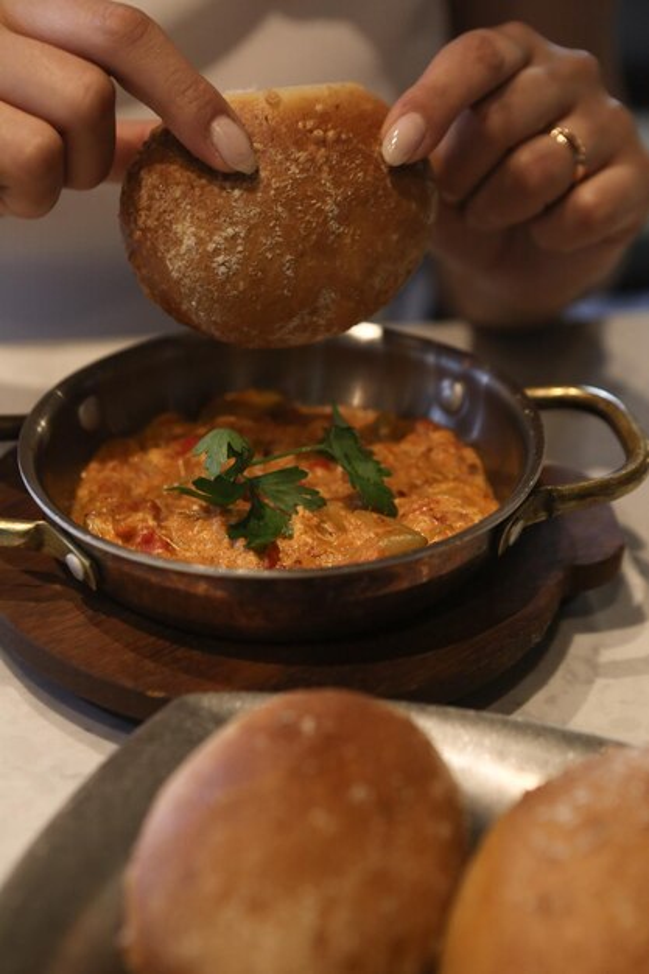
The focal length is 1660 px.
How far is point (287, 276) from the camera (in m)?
0.534
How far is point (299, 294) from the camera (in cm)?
53.9
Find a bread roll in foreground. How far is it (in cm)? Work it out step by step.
Position in the image: (299, 847)
Endpoints: (128, 915), (452, 784)
Apparent size = sqrt((452 - 128)^2 + (915 - 784)^2) = 349 px
Actual size ≈ 7.9 cm
Depth = focal length * actual size / apparent size = 1660 * 7.9 / 349 = 37.6 cm
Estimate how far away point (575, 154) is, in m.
0.640
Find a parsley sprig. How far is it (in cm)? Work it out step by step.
Position in the image: (282, 481)
Endpoints: (170, 489), (389, 472)
Apparent size = sqrt((389 - 170)^2 + (489 - 472)^2) = 220 px
Actual size ≈ 7.2 cm
Depth = focal length * actual size / apparent size = 1660 * 7.2 / 220 = 54.3 cm
